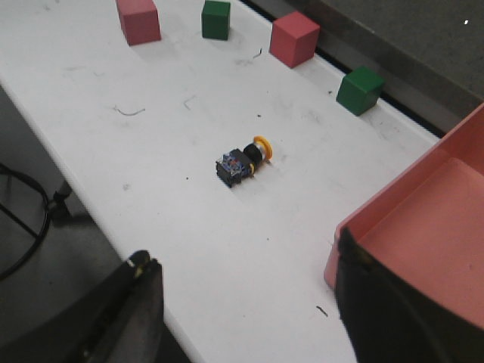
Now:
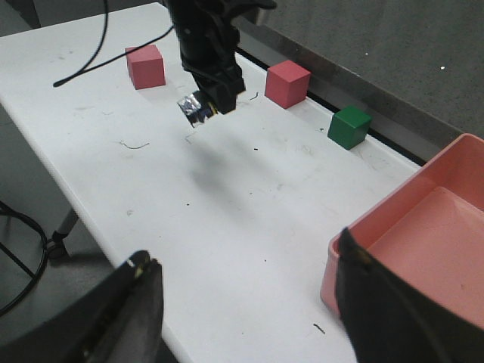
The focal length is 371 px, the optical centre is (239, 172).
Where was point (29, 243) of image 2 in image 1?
[31, 200]
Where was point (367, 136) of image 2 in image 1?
[378, 100]
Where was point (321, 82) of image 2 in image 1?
[331, 37]
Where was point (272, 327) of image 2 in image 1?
[274, 309]
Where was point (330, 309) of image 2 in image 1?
[334, 290]
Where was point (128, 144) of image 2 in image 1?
[123, 110]
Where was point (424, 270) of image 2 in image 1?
[433, 249]
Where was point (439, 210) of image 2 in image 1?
[452, 183]
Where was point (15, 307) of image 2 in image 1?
[21, 263]
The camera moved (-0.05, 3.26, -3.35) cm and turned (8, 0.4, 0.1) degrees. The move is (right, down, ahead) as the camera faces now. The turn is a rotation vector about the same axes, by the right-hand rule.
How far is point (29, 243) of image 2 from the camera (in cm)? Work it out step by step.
Same point in image 1: (31, 200)
Lens distortion: small
Corrected for the turn = (31, 200) rotated by (-8, -0.4, -0.1) degrees = (23, 254)
Parallax in y = 254 - 243 = 11 px
Pixels from centre = 254 - 172 = 82 px
Depth = (focal length · move down - pixels from centre · move ahead) / parallax = (371 · 3.26 - 82 · (-3.35)) / 11 = (1209.46 - (-274.7)) / 11 = 1484.16 / 11 = 134.9 cm
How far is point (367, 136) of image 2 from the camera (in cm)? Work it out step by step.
Same point in image 1: (378, 100)
Lens distortion: small
Corrected for the turn = (378, 100) rotated by (-8, -0.4, -0.1) degrees = (373, 153)
Parallax in y = 153 - 136 = 17 px
Pixels from centre = 153 - 172 = -19 px
Depth = (focal length · move down - pixels from centre · move ahead) / parallax = (371 · 3.26 - (-19) · (-3.35)) / 17 = (1209.46 - 63.65) / 17 = 1145.81 / 17 = 67.4 cm
